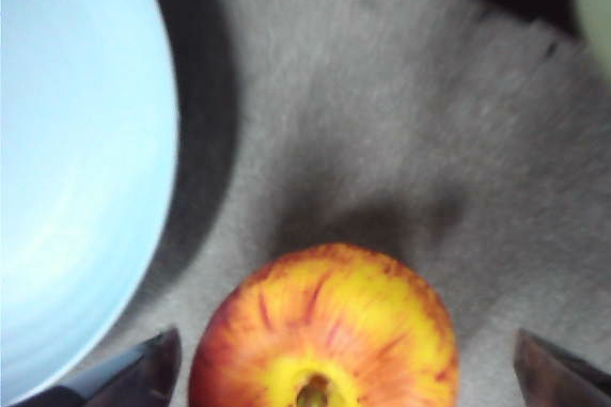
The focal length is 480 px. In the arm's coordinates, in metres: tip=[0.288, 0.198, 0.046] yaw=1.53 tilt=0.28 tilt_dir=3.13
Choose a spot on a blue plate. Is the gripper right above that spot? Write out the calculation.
Blue plate: at (65, 176)
Where the gripper would land: (349, 342)
Error right in the picture: about -0.094 m
Error up in the picture: about 0.046 m
Picture right, in the arm's axes = (cos(yaw), sin(yaw)) = (cos(1.53), sin(1.53)) = (0.041, 0.999)
Picture up, in the arm's axes = (-sin(yaw), cos(yaw)) = (-0.999, 0.041)
Move = error right * picture right + error up * picture up = -0.094 * (0.041, 0.999) + 0.046 * (-0.999, 0.041) = (-0.050, -0.092) m
Goal = tip + move = (0.288, 0.198) + (-0.050, -0.092) = (0.238, 0.106) m
Length of the move = sqrt((-0.050)^2 + (-0.092)^2) = 0.105 m
Lined up (within 0.02 m)? 0.105 >= 0.02, so no
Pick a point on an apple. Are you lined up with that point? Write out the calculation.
Apple: at (326, 369)
Where the gripper would land: (349, 342)
Error right in the picture: about -0.006 m
Error up in the picture: about 0.002 m
Picture right, in the arm's axes = (cos(yaw), sin(yaw)) = (cos(1.53), sin(1.53)) = (0.041, 0.999)
Picture up, in the arm's axes = (-sin(yaw), cos(yaw)) = (-0.999, 0.041)
Move = error right * picture right + error up * picture up = -0.006 * (0.041, 0.999) + 0.002 * (-0.999, 0.041) = (-0.002, -0.006) m
Goal = tip + move = (0.288, 0.198) + (-0.002, -0.006) = (0.286, 0.192) m
Length of the move = sqrt((-0.002)^2 + (-0.006)^2) = 0.006 m
Lined up (within 0.02 m)? 0.006 < 0.02, so yes
